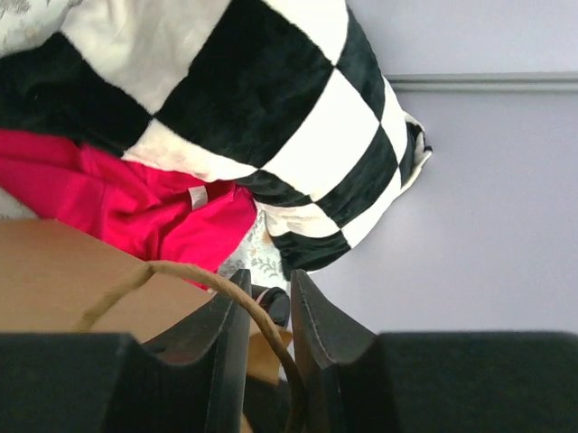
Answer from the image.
| depth to the spot at pixel (488, 200) | 77.2 cm |
| distance camera to the spot at pixel (360, 201) | 67.8 cm |
| measured depth of the spot at pixel (406, 147) | 73.4 cm |
| farther one between the spot at pixel (155, 133) and the spot at pixel (563, 81) | the spot at pixel (563, 81) |
| extra camera distance the spot at pixel (559, 285) compared to the spot at pixel (85, 226) | 27.7 cm |
| point-to-point distance the spot at pixel (563, 81)–the spot at pixel (488, 200) | 24.8 cm |
